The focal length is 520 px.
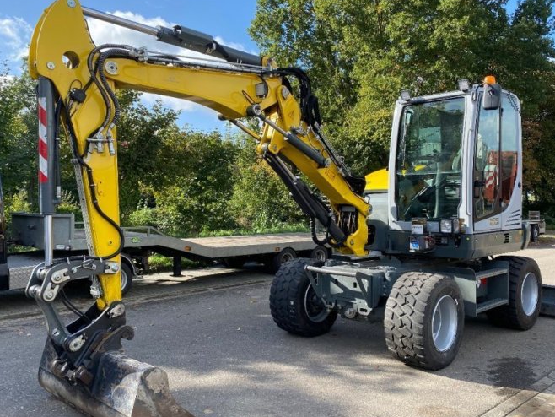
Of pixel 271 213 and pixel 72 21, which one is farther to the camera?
pixel 271 213

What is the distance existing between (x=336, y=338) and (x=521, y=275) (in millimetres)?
2504

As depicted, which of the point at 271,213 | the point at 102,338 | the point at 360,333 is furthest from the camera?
the point at 271,213

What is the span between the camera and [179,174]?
51.3 ft

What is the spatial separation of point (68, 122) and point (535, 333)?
19.7 feet

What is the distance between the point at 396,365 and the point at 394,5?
678 inches

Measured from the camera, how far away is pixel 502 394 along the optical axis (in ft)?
15.3

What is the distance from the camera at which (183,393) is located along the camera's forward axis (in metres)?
4.52

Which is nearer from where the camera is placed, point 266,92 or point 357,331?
point 266,92

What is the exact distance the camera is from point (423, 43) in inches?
728

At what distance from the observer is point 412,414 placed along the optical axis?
4199 mm

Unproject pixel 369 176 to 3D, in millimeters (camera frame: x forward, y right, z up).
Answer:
(7529, 1338, 475)

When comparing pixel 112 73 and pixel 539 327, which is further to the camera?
pixel 539 327

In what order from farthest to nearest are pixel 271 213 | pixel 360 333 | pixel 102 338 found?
pixel 271 213 > pixel 360 333 > pixel 102 338

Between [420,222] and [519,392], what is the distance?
1995mm

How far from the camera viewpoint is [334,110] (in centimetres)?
2353

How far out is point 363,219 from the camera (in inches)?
253

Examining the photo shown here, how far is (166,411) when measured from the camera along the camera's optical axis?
11.9ft

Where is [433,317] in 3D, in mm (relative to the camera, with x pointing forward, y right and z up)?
(5231, 1584, -1105)

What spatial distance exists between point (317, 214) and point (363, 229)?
2.14 ft

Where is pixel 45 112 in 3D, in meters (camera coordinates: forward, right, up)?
(3.97, -1.78, 0.73)

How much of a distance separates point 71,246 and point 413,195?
206 inches

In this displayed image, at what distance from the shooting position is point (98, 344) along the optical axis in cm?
392
